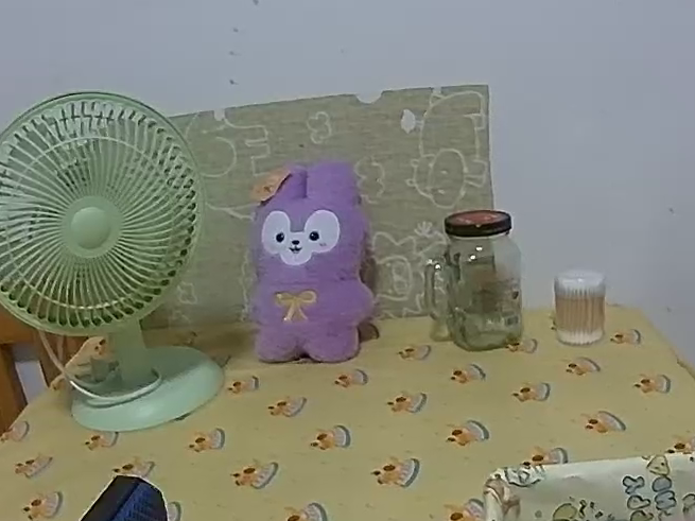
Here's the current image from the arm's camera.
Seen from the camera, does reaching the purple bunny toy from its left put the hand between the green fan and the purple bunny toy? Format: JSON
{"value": "yes"}
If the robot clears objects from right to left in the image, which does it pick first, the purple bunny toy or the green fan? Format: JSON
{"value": "the purple bunny toy"}
